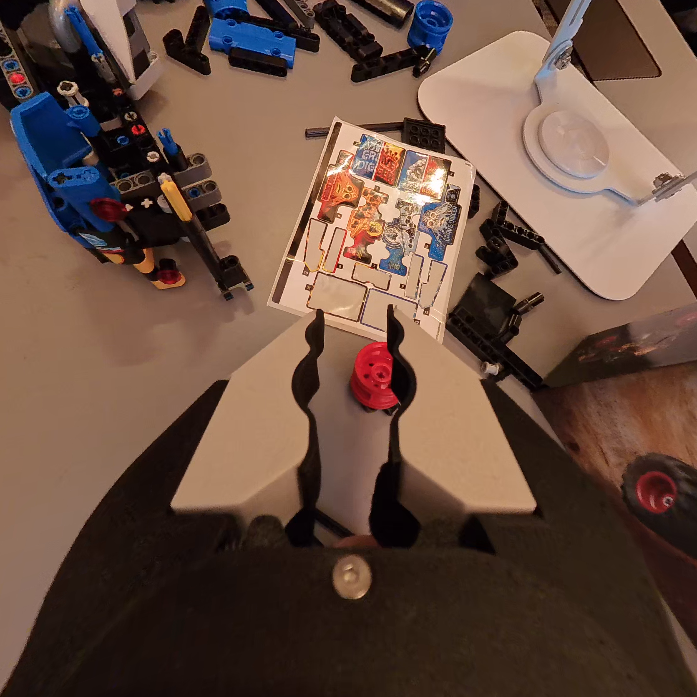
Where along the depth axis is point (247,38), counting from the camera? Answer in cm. 23.1
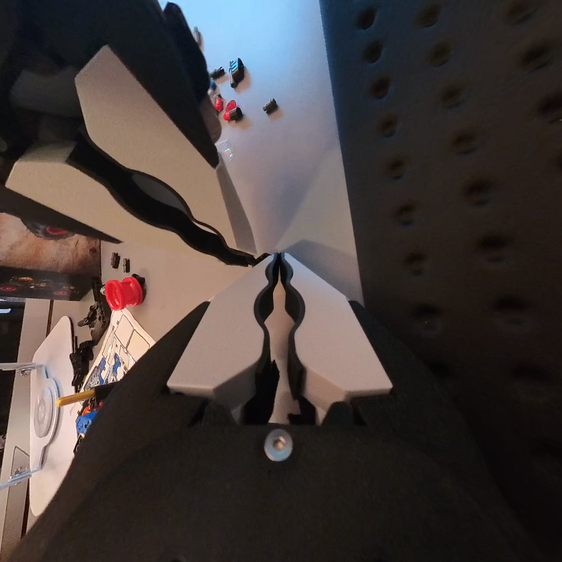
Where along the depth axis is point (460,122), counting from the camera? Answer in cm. 9.2
